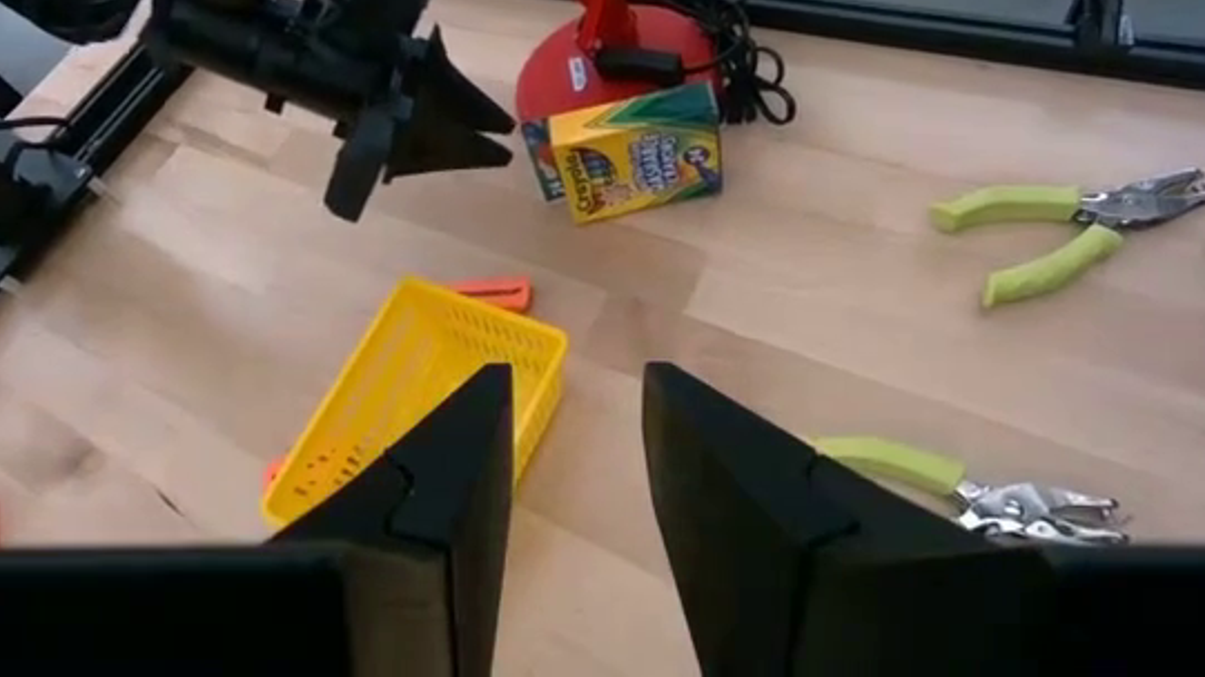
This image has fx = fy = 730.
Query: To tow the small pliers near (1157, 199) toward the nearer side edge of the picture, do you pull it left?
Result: no
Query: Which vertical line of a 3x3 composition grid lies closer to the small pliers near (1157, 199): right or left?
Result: right
